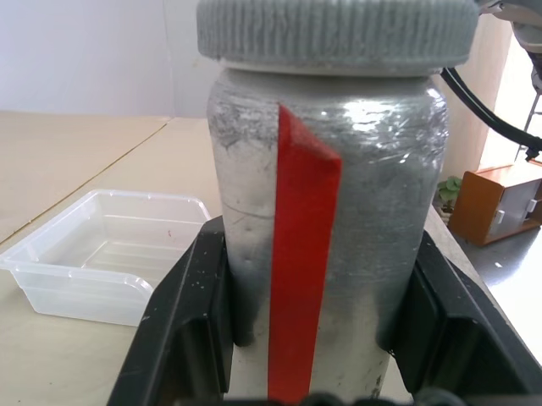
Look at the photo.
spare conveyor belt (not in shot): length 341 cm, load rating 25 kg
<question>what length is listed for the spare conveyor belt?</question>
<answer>The spare conveyor belt is listed as 341 cm long.</answer>
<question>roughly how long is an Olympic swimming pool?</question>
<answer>An Olympic swimming pool is 50 metres long.</answer>
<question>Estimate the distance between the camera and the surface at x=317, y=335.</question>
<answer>6.7 cm</answer>
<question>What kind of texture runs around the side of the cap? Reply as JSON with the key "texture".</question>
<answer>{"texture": "vertical ridges"}</answer>
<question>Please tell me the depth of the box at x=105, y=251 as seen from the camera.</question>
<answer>27.4 cm</answer>
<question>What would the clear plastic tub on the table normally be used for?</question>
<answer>It's normally used for holding or storing small items or food.</answer>
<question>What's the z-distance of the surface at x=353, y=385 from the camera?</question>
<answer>7.7 cm</answer>
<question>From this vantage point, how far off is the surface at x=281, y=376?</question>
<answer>7.3 cm</answer>
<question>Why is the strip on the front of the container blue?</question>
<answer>The strip on the front of the container is red, not blue.</answer>
